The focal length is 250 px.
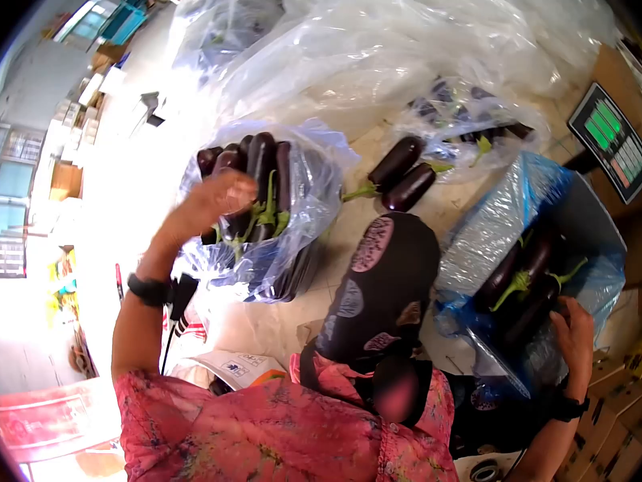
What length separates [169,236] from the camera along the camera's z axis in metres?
0.253

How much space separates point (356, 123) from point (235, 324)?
79.6 centimetres

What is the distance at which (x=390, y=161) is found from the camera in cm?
61.7

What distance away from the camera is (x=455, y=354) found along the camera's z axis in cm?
59.6

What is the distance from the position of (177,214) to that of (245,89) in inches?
15.69

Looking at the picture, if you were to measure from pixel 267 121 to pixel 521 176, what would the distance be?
56.8 centimetres

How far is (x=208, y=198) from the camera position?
11.13 inches

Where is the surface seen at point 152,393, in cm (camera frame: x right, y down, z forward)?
(-19.3, 16.9, 19.0)

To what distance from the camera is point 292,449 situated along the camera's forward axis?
0.179 m

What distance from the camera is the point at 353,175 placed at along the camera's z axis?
2.356 ft

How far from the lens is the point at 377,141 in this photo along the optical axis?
706 millimetres

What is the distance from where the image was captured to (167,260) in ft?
0.848

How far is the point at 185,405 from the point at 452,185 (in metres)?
0.772

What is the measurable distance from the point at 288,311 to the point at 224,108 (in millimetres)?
651

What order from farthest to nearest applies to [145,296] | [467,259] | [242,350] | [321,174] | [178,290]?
[242,350] > [321,174] > [467,259] > [178,290] > [145,296]

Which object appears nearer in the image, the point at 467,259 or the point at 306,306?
the point at 467,259

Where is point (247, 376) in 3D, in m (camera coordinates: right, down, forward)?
(-0.224, 0.401, 0.633)

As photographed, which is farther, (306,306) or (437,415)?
(306,306)

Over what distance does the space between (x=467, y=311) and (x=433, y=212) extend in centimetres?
38.3

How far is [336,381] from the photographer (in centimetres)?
33.1

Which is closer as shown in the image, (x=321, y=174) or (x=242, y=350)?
(x=321, y=174)

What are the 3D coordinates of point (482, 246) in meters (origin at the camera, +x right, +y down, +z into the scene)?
(0.251, 0.006, 0.326)

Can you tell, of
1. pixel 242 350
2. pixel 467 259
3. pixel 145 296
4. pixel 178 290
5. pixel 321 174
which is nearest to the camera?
pixel 145 296
